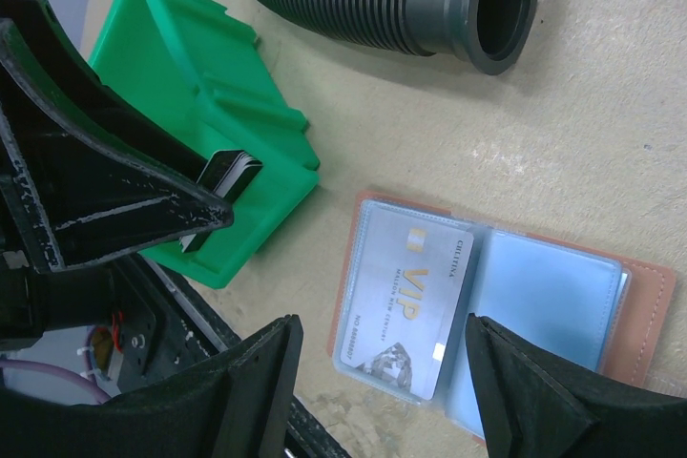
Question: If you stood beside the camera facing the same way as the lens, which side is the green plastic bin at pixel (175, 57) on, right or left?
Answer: Left

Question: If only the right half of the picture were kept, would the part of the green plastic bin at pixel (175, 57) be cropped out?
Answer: Yes

